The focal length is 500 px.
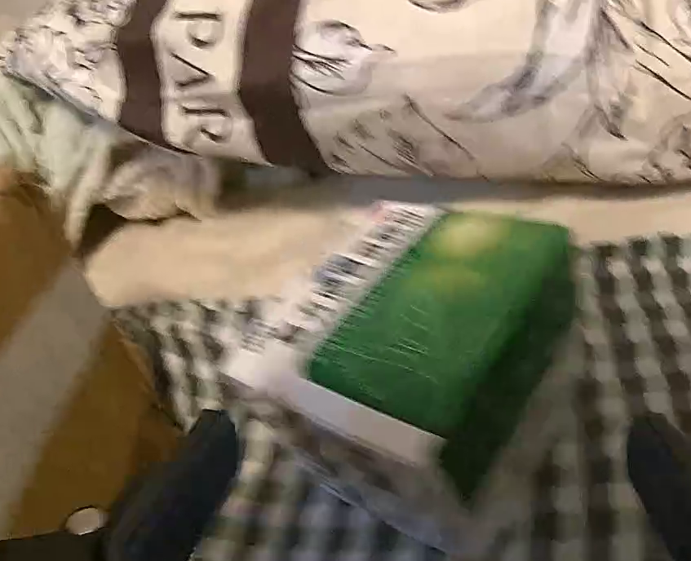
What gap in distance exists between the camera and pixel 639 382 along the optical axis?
0.568 ft

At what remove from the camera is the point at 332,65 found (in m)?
0.246

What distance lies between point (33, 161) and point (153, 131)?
19.1 cm

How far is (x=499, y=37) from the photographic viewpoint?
0.224 meters

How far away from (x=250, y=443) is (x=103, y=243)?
33.0 cm

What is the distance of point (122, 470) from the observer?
0.181m

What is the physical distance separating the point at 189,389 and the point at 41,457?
106 millimetres

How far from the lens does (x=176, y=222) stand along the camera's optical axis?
0.439 m

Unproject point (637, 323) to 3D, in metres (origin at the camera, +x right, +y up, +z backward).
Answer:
(0.128, -0.020, -0.195)

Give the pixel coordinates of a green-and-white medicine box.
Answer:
(418, 355)

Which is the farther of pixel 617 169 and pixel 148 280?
pixel 148 280

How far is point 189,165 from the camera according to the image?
0.389 metres

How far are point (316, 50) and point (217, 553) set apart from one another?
0.241 metres

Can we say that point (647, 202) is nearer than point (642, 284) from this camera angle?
No

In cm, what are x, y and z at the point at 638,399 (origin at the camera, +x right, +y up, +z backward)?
(11.2, -4.7, -16.8)

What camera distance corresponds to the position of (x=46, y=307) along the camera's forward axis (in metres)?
0.155

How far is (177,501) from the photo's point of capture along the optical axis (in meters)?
0.082

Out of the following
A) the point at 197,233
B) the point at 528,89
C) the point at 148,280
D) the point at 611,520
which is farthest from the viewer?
the point at 197,233
